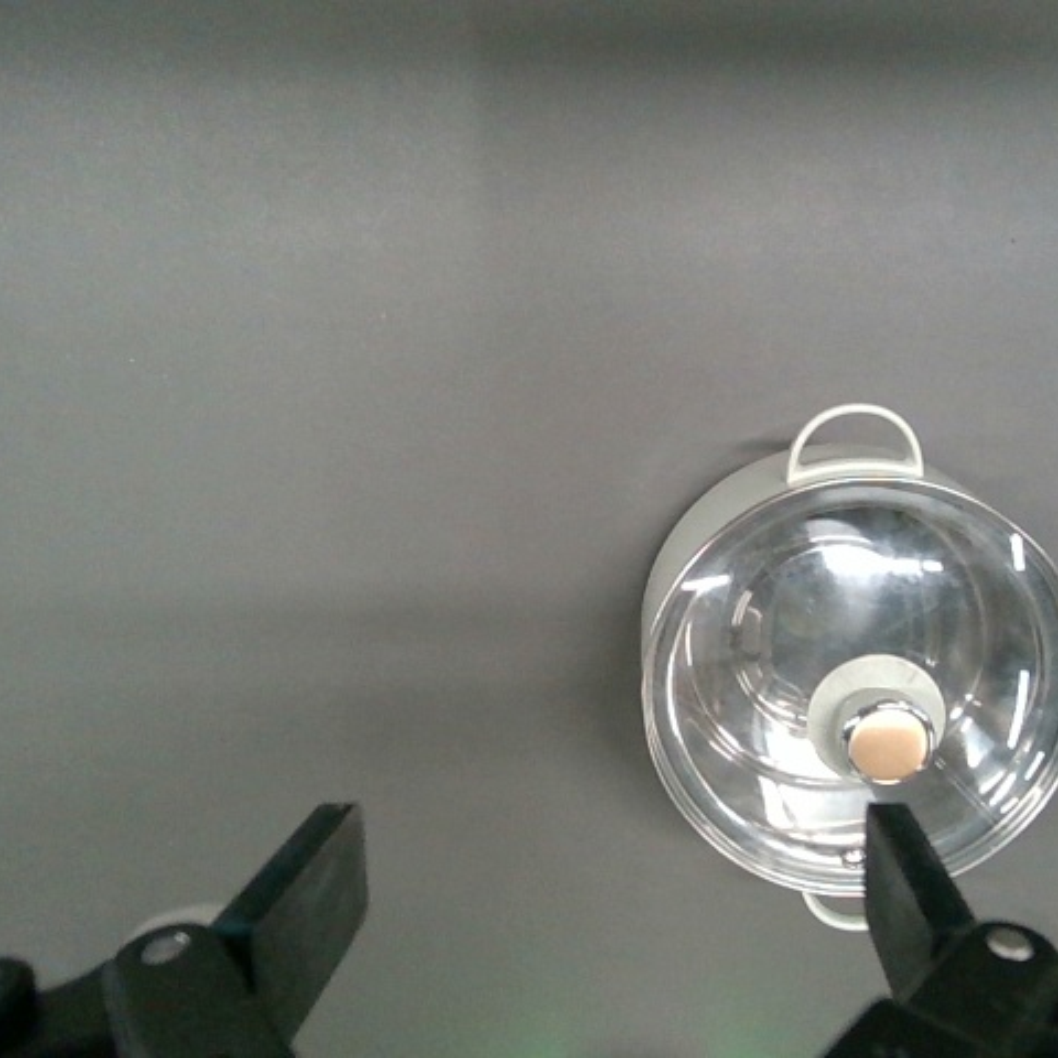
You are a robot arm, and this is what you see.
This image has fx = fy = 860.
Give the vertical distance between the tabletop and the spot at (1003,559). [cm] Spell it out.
twelve centimetres
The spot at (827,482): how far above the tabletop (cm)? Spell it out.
twelve centimetres
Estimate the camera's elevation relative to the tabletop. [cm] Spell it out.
fifty-six centimetres
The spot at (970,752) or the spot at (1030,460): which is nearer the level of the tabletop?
the spot at (1030,460)
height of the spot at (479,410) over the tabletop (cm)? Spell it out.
zero centimetres
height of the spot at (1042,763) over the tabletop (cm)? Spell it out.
twelve centimetres
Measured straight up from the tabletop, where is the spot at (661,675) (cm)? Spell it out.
thirteen centimetres
